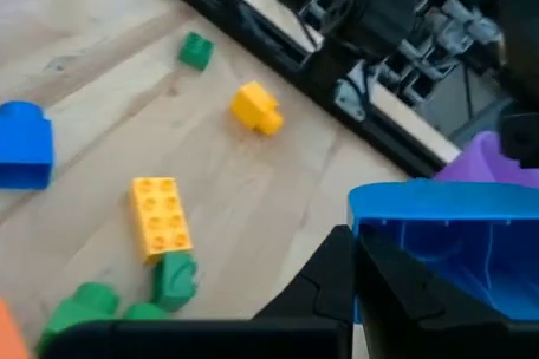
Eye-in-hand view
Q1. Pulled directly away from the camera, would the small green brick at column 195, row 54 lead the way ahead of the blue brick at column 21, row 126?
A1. Yes.

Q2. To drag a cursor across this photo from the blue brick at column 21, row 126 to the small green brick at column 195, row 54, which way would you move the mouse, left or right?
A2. Right.

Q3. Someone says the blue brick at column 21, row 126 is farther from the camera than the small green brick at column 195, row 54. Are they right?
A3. No.

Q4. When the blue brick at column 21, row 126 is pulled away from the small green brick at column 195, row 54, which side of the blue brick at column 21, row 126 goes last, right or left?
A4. Right.

